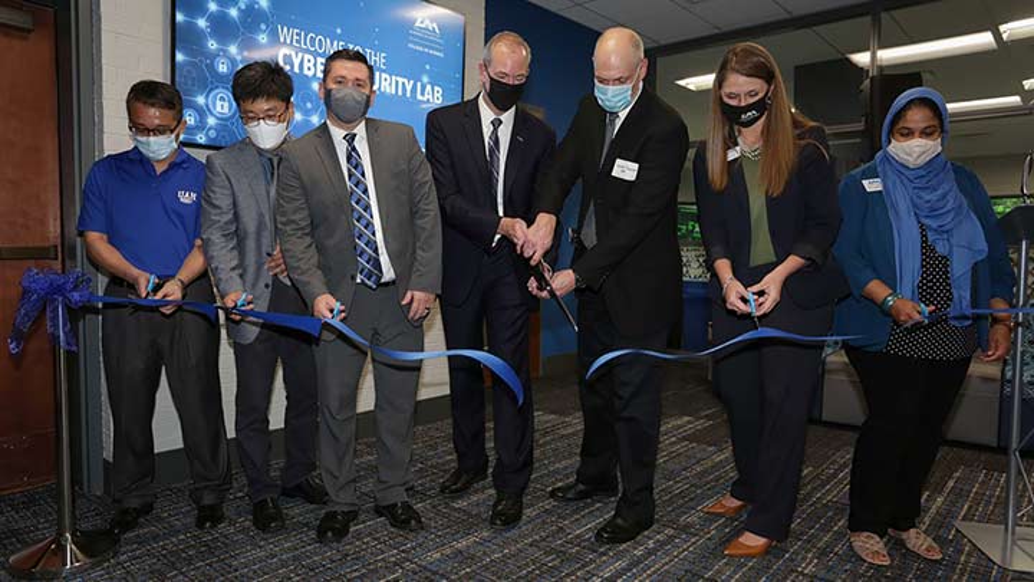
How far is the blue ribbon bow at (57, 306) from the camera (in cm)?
204.5
